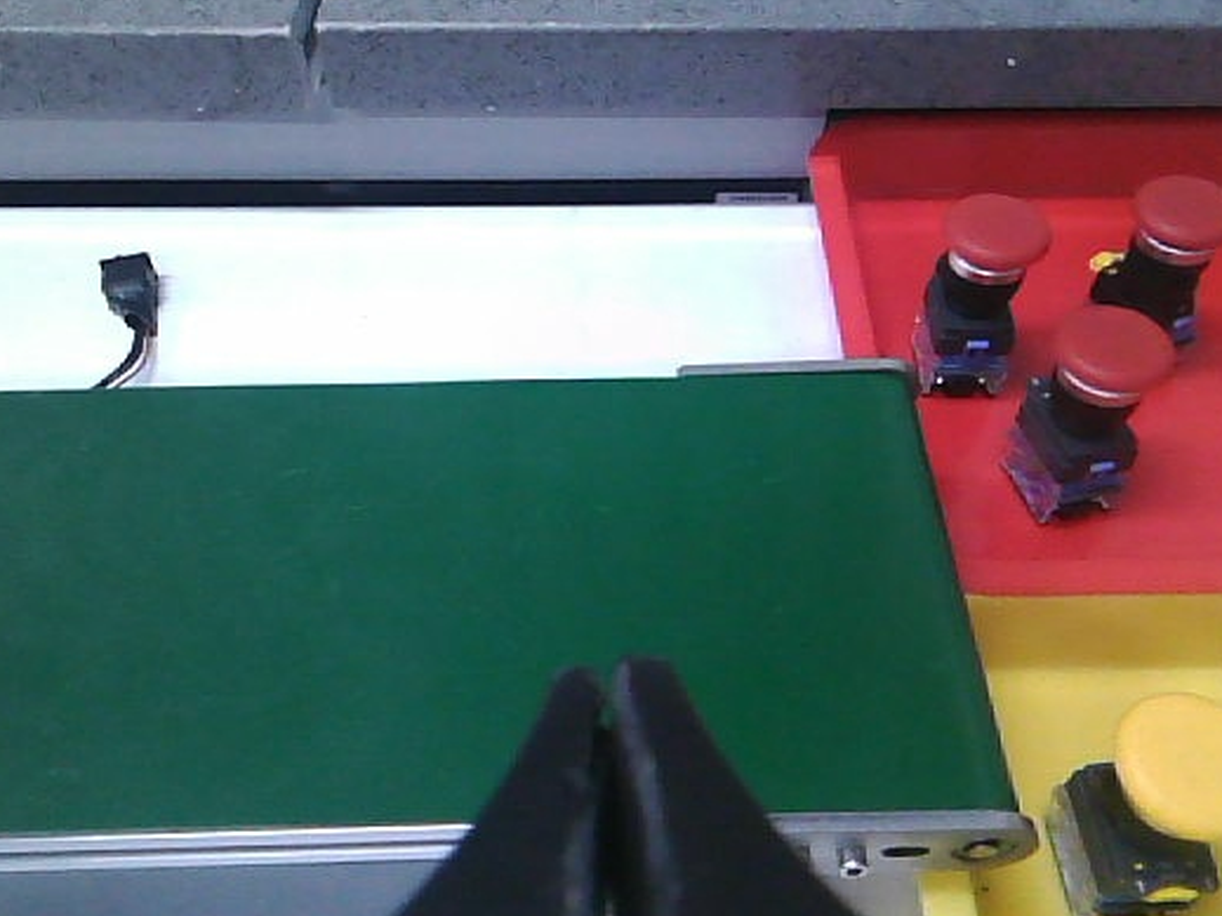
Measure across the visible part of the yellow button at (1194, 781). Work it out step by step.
Real size ≈ 3.7 cm
Edges: (1194, 695), (1194, 839)
Size in the image = 839 − 695 = 144 px
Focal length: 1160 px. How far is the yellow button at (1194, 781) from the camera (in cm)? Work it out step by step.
Depth = focal length × real size / size in the image = 1160 × 3.7 / 144 = 29.8 cm
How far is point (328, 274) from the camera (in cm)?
51.7
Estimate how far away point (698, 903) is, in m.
0.073
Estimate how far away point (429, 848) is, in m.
0.289
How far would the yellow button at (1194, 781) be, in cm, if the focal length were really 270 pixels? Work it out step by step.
Depth = focal length × real size / size in the image = 270 × 3.7 / 144 = 6.9 cm
